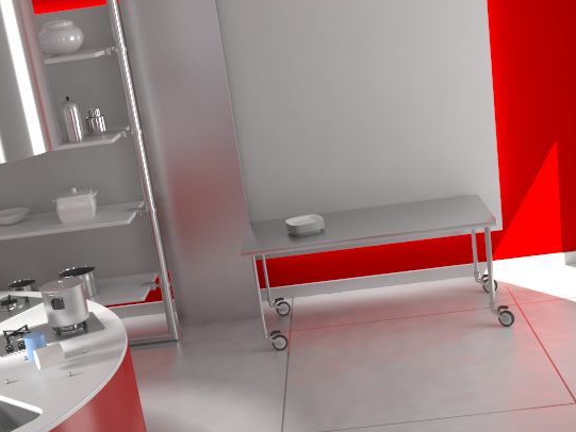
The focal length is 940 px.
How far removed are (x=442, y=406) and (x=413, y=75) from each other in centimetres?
234

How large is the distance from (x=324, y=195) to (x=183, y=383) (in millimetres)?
1641

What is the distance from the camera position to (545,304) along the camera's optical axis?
605 centimetres

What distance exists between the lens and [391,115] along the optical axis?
6261 mm

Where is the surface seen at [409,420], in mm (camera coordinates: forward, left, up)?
(4738, -619, -1043)

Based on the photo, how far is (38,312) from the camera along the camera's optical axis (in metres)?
4.44

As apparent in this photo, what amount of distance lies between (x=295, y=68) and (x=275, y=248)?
1258 mm

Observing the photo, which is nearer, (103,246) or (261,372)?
(261,372)

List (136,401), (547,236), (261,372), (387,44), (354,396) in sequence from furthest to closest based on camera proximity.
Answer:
(547,236)
(387,44)
(261,372)
(354,396)
(136,401)

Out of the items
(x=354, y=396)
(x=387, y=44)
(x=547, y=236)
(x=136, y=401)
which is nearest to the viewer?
(x=136, y=401)

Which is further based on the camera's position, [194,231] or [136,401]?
[194,231]

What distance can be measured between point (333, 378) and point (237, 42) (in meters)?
2.27

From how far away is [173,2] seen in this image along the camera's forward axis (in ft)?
19.9

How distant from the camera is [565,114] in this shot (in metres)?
6.52

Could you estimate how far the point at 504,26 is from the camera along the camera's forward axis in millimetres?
6394

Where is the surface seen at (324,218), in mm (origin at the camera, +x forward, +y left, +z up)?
(6241, -239, -20)

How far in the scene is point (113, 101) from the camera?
6.30 meters

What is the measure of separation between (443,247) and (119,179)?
2.33 m

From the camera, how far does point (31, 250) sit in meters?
6.57

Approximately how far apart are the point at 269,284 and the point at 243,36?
180 centimetres

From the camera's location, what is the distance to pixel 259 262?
685cm

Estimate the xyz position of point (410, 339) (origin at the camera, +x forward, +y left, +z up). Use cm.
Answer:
(579, -76, -77)

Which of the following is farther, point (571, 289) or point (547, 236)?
point (547, 236)
